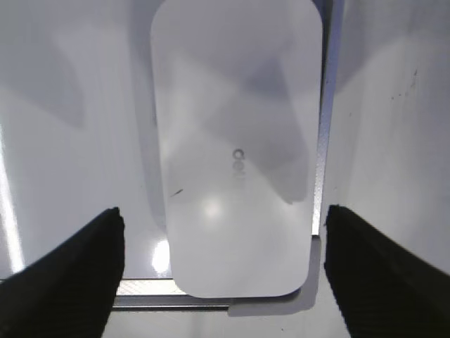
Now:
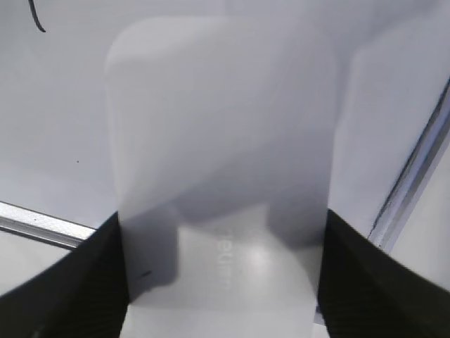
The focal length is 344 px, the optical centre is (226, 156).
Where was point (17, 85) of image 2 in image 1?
out of view
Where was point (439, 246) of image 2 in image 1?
[423, 171]
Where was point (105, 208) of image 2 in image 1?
out of view
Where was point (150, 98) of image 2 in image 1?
out of view
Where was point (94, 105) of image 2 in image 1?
out of view
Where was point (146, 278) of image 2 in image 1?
moved
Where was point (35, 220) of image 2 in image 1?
out of view
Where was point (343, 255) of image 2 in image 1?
on the gripper
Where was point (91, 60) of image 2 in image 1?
out of view
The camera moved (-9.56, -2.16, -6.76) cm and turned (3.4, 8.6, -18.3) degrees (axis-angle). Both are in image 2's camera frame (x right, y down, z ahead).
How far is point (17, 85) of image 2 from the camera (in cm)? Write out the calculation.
Match in image 1: out of view, so can't triangulate
Depth ≈ 21.4 cm
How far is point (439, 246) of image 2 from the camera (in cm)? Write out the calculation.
Match in image 1: (423, 171)
Lens distortion: small
Corrected for the turn = (423, 171) rotated by (-3.4, -8.6, 18.3) degrees = (345, 239)
Disparity in x = 345 - 439 = -94 px
Pixels from centre = 345 - 226 = 119 px
Depth = (focal length * move right - pixels from centre * move ahead) / disparity = (344 * (-9.56) - 119 * (-6.76)) / (-94) = (-3288.64 - (-804.44)) / (-94) = -2484.2 / (-94) = 26.4 cm
